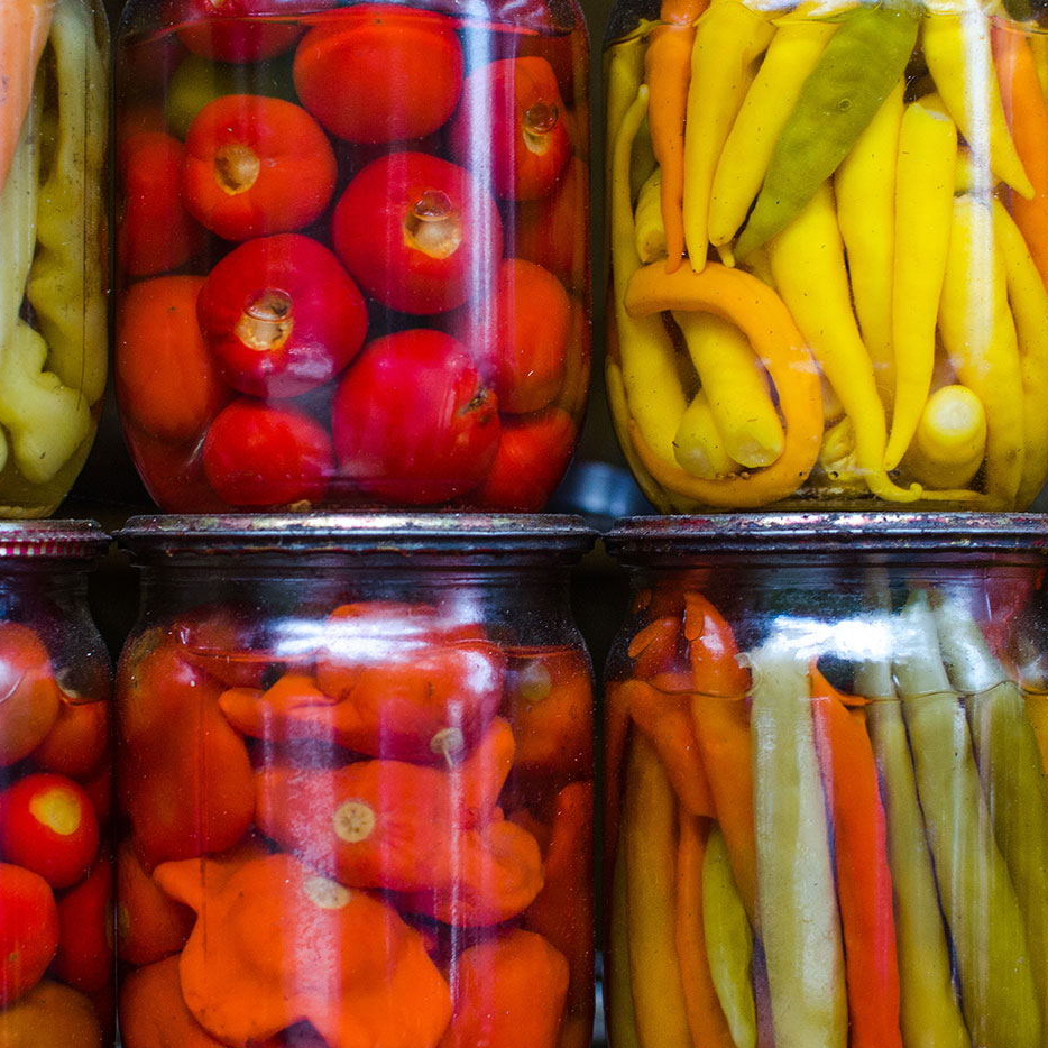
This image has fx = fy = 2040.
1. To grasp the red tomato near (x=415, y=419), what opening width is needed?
approximately 1.2 in
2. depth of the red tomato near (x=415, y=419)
approximately 14.4 in
